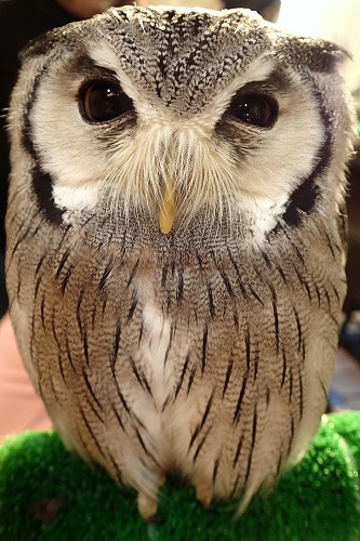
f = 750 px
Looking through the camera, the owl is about 10.0in away.
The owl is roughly 4.6in across.
